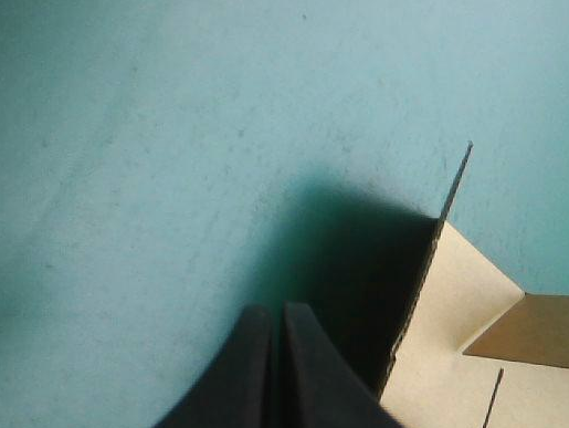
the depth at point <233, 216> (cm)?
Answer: Point <233, 216> lies at roughly 29.5 centimeters from the camera.
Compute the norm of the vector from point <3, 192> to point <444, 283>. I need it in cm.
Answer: The 3D distance between point <3, 192> and point <444, 283> comes to 28.5 centimeters.
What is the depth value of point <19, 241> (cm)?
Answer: Point <19, 241> appears at a camera distance of 23.4 centimeters.
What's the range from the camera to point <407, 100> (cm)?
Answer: The z-distance from the camera to point <407, 100> is 38.2 centimeters.
